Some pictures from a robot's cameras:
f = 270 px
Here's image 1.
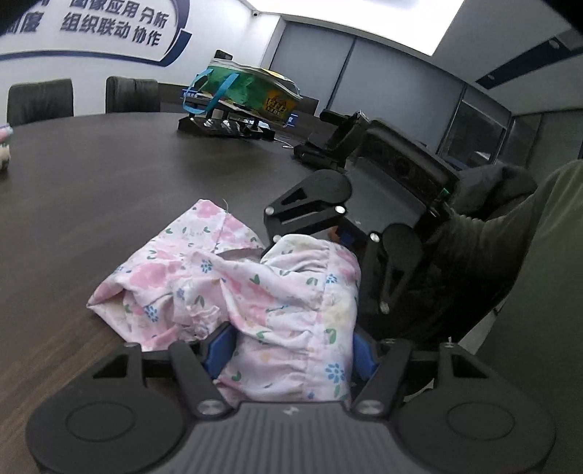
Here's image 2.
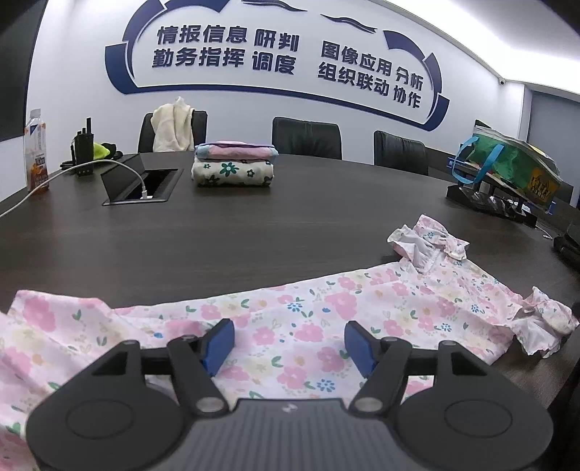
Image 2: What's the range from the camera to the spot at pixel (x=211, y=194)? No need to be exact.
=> Around 44 centimetres.
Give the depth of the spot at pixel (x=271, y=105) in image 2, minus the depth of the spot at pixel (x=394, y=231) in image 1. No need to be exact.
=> 209 centimetres.
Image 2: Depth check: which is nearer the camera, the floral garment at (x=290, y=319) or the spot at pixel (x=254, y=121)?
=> The floral garment at (x=290, y=319).
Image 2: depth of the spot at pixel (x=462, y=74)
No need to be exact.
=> Around 247 centimetres.
